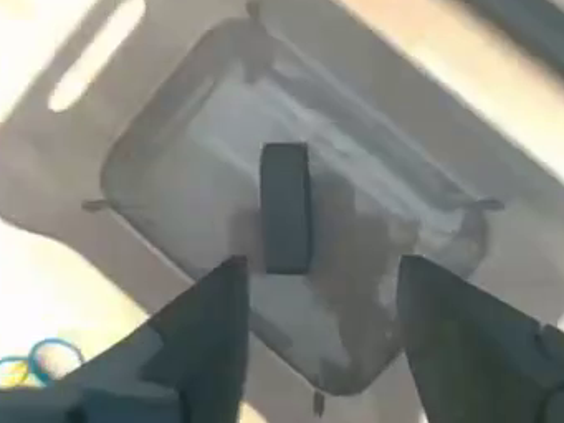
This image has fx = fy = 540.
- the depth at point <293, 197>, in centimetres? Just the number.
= 24.8
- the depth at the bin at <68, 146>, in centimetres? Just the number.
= 27.6
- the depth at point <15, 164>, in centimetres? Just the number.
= 27.8
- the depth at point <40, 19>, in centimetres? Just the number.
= 27.4
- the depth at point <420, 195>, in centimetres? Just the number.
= 26.1
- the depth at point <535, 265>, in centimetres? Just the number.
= 26.2
